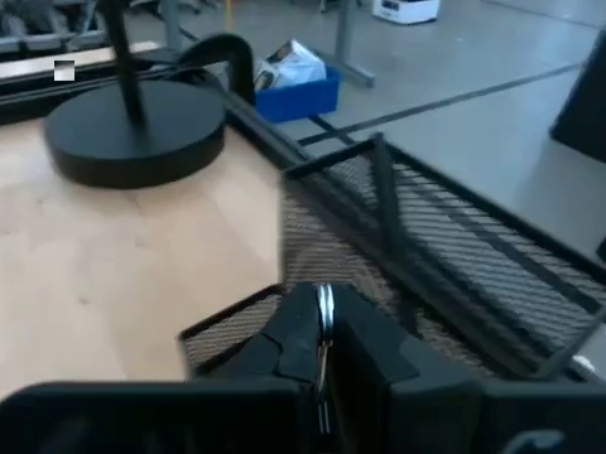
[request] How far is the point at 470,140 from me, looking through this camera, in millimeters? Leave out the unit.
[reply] 2170
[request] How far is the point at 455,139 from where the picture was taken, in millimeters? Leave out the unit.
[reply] 2172
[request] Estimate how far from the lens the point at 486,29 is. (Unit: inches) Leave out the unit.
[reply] 145.7
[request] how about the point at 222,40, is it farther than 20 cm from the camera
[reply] Yes
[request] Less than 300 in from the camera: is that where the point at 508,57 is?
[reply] Yes
